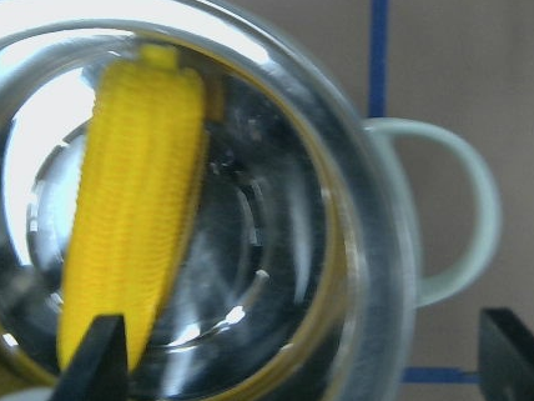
L/R offset to the corn - 0.063 metres left
the corn depth - 0.253 metres
